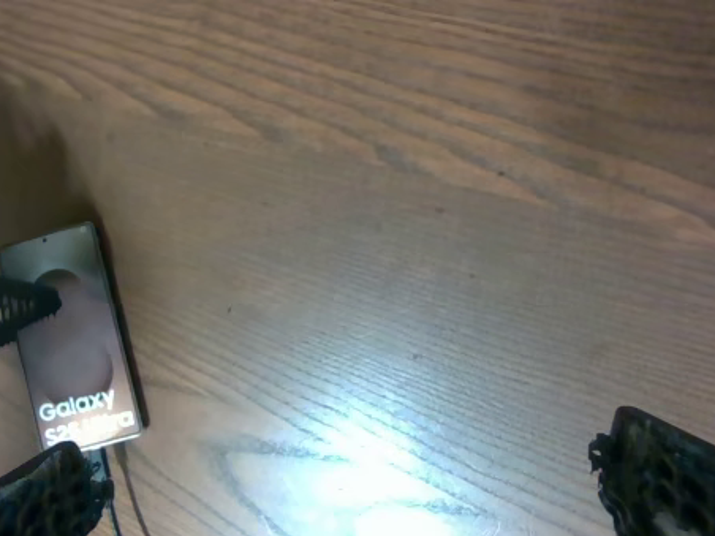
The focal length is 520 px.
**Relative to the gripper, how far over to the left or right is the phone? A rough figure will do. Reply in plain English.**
Roughly 0.19 m to the left.

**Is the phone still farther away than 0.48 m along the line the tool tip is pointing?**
No.

